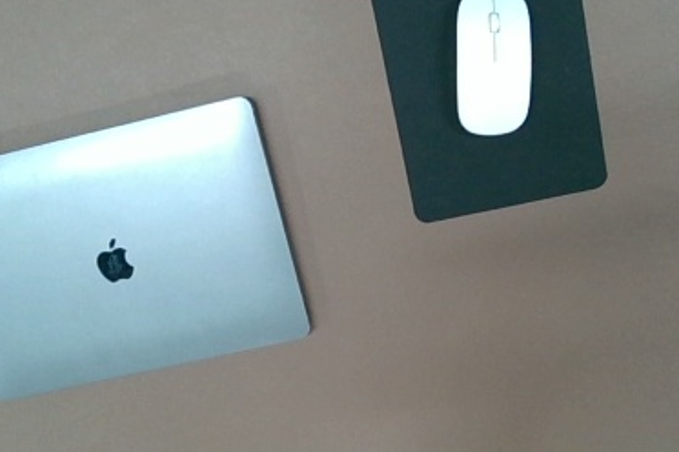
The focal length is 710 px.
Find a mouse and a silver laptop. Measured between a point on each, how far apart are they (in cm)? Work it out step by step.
Mouse: at (492, 59), depth ≈ 54.4 cm
Silver laptop: at (111, 252), depth ≈ 60.7 cm
Offset across the image ≈ 35.1 cm
Depth offset = 60.7 − 54.4 = 6.3 cm
Total distance = √(offset across the image² + depth offset²) = √(35.1² + 6.3²) = 35.7 cm
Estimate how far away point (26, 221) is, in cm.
60.2
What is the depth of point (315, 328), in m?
0.627
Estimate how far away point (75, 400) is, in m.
0.645
